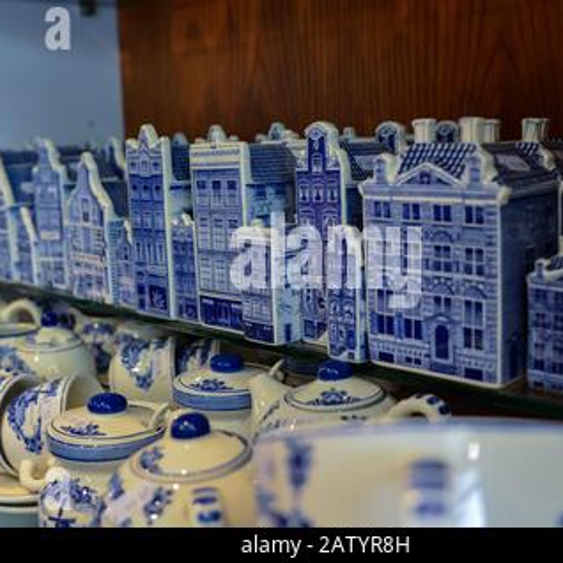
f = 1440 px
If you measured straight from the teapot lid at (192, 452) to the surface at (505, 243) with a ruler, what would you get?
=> 13.0 cm.
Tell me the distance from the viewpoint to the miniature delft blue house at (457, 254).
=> 50.4 cm.
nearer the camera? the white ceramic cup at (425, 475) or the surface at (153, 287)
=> The white ceramic cup at (425, 475).
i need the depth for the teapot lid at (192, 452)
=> 46.1 cm.
